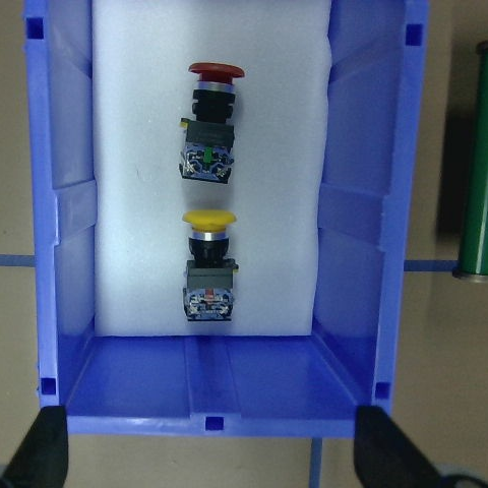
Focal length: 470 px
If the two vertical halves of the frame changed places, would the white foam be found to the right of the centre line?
yes
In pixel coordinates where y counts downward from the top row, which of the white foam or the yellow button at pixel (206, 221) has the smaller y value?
the white foam
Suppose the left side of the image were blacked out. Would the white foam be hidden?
yes
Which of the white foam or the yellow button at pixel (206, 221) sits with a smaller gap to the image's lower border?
the yellow button
